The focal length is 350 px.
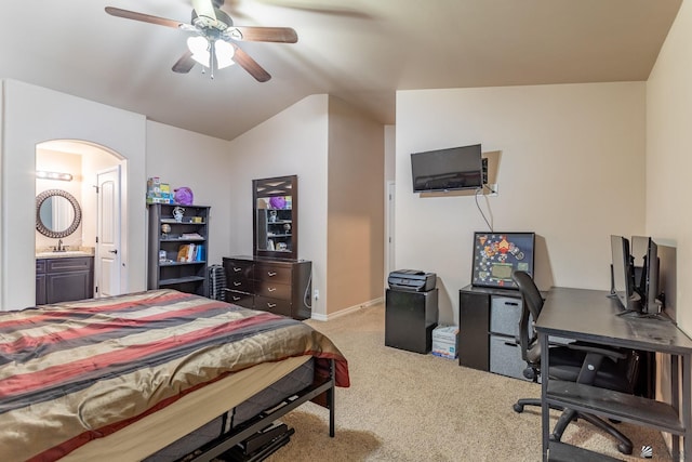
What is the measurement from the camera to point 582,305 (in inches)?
93.0

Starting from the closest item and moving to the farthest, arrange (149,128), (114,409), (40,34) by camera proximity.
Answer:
(114,409) < (40,34) < (149,128)

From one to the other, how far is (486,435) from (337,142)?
12.0ft

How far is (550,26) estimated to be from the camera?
7.55 feet

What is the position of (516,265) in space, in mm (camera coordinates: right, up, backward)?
(1548, -314, -3160)

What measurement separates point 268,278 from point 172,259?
1.49m

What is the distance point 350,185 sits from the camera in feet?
16.2

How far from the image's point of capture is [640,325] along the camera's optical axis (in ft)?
6.09

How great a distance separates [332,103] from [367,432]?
3.79 m

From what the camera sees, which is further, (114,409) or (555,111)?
(555,111)

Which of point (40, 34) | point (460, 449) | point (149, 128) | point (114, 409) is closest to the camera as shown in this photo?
point (114, 409)

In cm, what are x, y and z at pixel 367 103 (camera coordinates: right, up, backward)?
(28, 172, -469)

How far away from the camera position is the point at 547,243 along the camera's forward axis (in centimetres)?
315

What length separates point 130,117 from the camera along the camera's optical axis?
171 inches

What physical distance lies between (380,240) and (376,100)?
214cm

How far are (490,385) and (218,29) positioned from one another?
10.8 feet

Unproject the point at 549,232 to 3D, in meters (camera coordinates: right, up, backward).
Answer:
(1.85, -0.01, -3.15)

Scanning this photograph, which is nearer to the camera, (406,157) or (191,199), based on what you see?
(406,157)

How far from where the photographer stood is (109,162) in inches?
189

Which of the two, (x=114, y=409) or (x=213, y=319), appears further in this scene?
(x=213, y=319)

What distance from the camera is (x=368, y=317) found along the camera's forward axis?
4.68 metres

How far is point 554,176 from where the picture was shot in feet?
10.3

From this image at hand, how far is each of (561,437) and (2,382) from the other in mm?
2699
